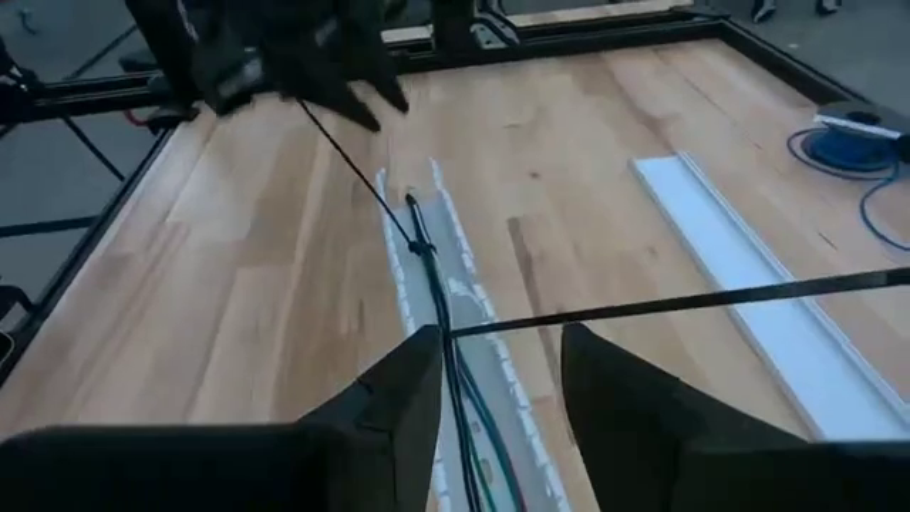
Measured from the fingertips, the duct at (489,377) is 19 centimeters away.
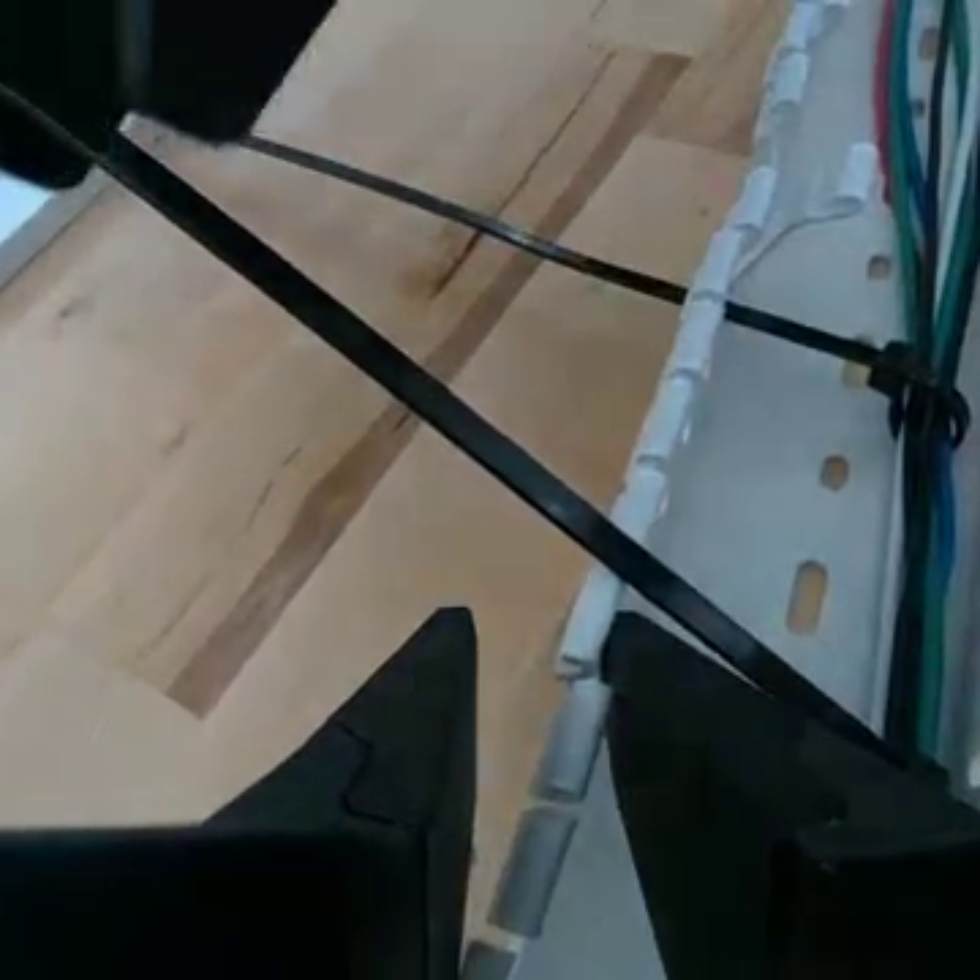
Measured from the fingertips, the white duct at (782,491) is 7 centimeters away.
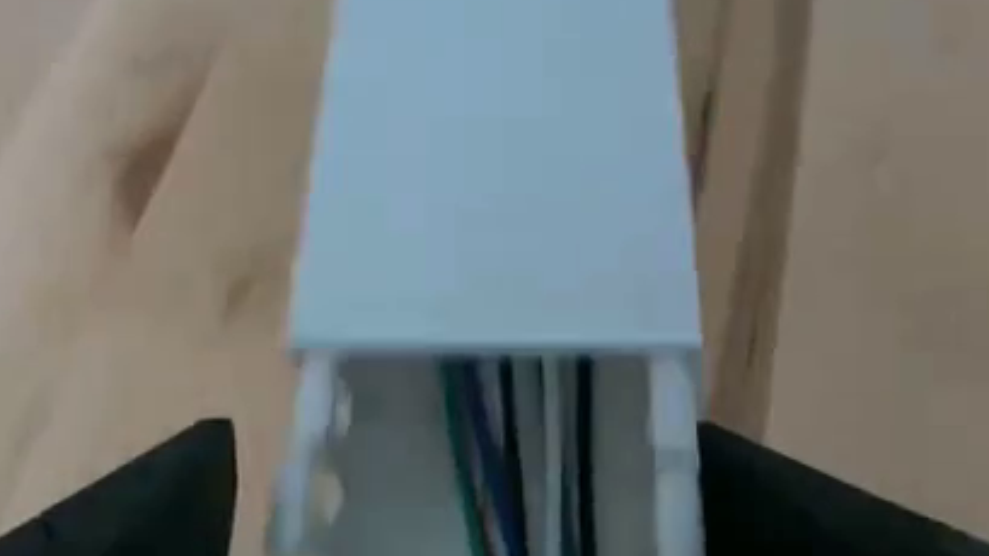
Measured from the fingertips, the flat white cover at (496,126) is 5 centimeters away.
